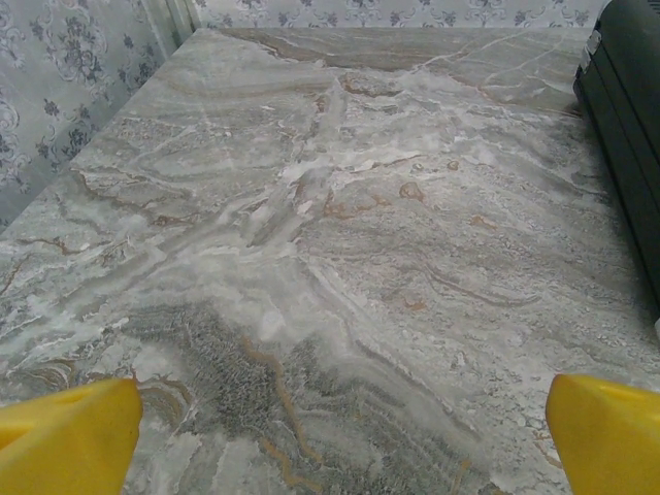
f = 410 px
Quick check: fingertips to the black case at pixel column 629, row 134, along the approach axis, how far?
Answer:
13 centimeters.
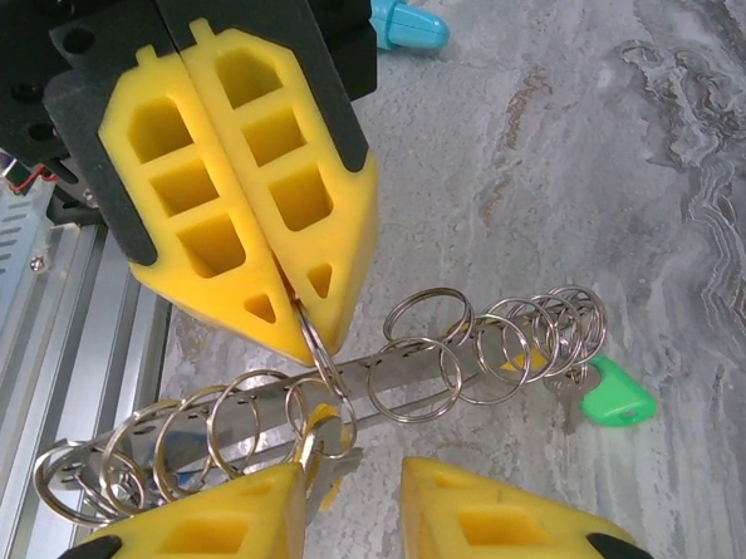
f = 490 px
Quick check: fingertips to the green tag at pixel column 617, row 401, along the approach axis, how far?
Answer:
7 centimeters.
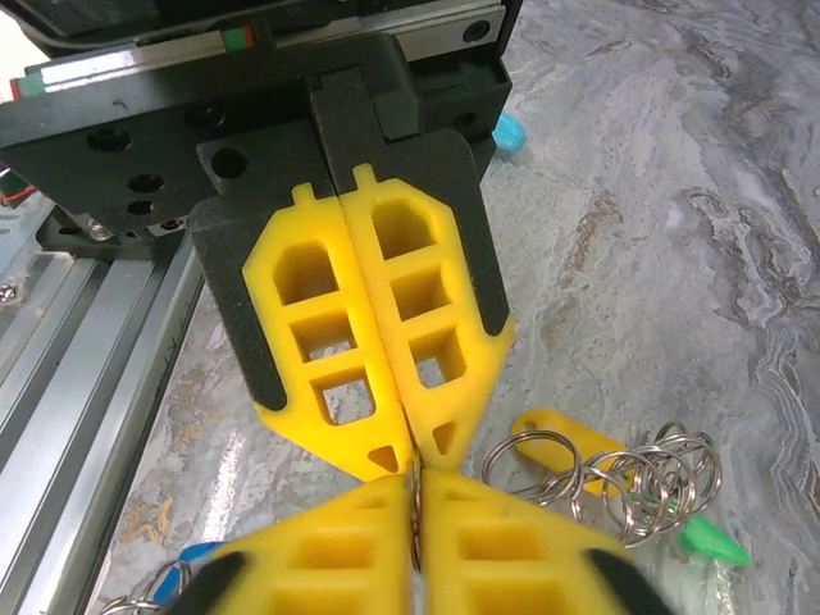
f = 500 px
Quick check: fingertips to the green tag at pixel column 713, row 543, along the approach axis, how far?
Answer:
5 centimeters.
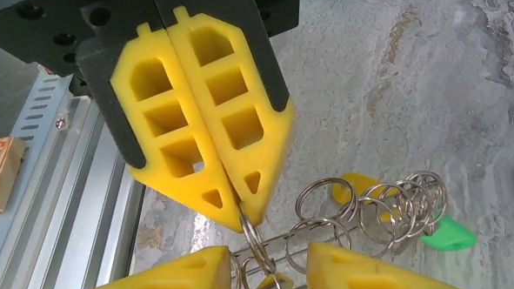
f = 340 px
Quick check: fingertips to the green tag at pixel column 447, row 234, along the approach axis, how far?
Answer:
7 centimeters.
